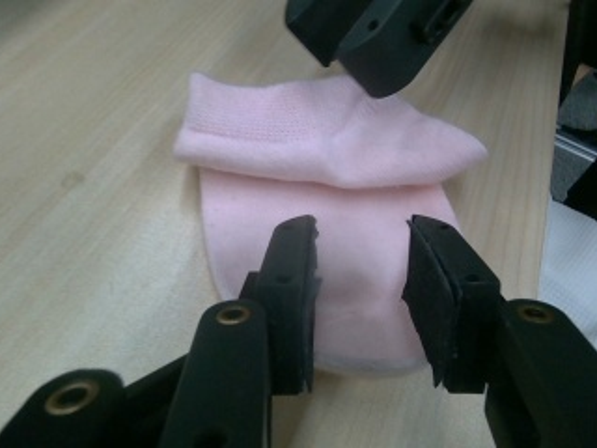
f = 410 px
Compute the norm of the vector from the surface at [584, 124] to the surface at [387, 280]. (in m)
~1.403 m
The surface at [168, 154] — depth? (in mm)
~135 mm
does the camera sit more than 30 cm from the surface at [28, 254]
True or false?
False
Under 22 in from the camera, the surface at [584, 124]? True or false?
False
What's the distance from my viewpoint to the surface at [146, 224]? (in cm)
~12.3 cm
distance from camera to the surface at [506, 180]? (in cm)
~15.7 cm
